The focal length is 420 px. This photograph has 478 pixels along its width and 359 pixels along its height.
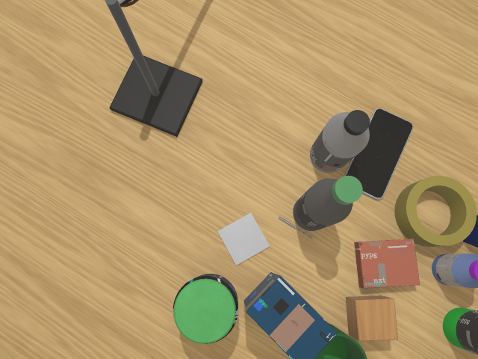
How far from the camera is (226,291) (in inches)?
21.28

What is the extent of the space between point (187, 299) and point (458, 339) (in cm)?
39.8

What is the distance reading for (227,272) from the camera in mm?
663

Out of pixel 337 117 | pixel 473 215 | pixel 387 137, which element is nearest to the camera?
pixel 337 117

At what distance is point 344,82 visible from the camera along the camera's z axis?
2.376 feet

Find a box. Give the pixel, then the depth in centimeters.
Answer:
(288, 318), 50.3 centimeters

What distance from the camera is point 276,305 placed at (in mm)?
506

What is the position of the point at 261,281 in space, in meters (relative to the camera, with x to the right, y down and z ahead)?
(0.035, 0.161, 0.661)

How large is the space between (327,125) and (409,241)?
0.759 ft

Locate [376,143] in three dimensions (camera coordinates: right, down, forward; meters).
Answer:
(0.229, -0.060, 0.696)

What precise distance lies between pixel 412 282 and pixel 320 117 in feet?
0.984

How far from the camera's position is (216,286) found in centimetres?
54.2

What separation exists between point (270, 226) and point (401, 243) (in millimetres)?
203

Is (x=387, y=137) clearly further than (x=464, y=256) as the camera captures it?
Yes

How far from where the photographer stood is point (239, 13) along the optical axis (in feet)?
2.453

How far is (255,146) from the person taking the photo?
0.702 metres

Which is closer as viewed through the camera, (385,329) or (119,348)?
(385,329)

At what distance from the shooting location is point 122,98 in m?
0.700
